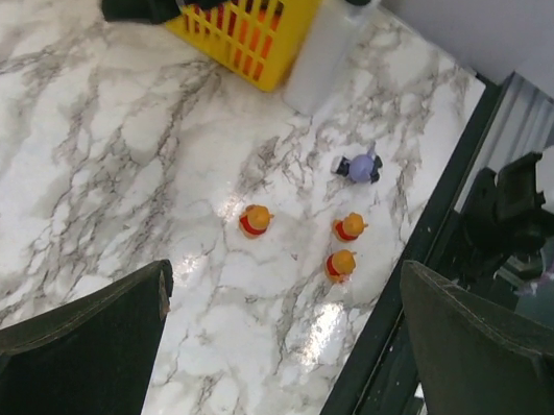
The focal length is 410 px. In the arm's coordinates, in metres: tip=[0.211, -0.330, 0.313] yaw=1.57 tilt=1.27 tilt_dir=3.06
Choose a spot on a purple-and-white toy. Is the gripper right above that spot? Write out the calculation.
Purple-and-white toy: at (360, 169)
Going straight down, the gripper lands at: (222, 343)
Error right in the image ≈ 0.145 m
Error up in the image ≈ 0.199 m
Image right, in the arm's axes = (cos(yaw), sin(yaw)) = (cos(1.57), sin(1.57)) = (0.001, 1.000)
Image up, in the arm's axes = (-sin(yaw), cos(yaw)) = (-1.000, 0.001)
Move = error right × image right + error up × image up = 0.145 × (0.001, 1.000) + 0.199 × (-1.000, 0.001) = (-0.199, 0.145) m
Goal = tip + move = (0.211, -0.330) + (-0.199, 0.145) = (0.012, -0.185) m
Length of the move = √((-0.199)² + 0.145²) = 0.246 m
Lined up (within 0.02 m)? 0.246 ≥ 0.02, so no
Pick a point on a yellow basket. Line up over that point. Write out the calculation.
Yellow basket: at (251, 33)
Going straight down, the gripper lands at: (222, 343)
Error right in the image ≈ 0.000 m
Error up in the image ≈ 0.306 m
Image right, in the arm's axes = (cos(yaw), sin(yaw)) = (cos(1.57), sin(1.57)) = (0.001, 1.000)
Image up, in the arm's axes = (-sin(yaw), cos(yaw)) = (-1.000, 0.001)
Move = error right × image right + error up × image up = 0.000 × (0.001, 1.000) + 0.306 × (-1.000, 0.001) = (-0.306, 0.000) m
Goal = tip + move = (0.211, -0.330) + (-0.306, 0.000) = (-0.095, -0.330) m
Length of the move = √((-0.306)² + 0.000²) = 0.306 m
Lined up to begin with (within 0.02 m)? 0.306 ≥ 0.02, so no
